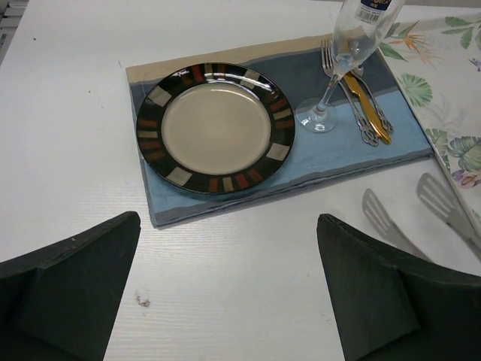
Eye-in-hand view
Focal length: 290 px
Q: Is the leaf-patterned tray at (431, 56) neither left of the centre nor in the exact middle of the photo?
A: yes
Q: To get rid of the part of the leaf-patterned tray at (431, 56) with a single half-width crop, which side should I cut away, left or right?
A: right
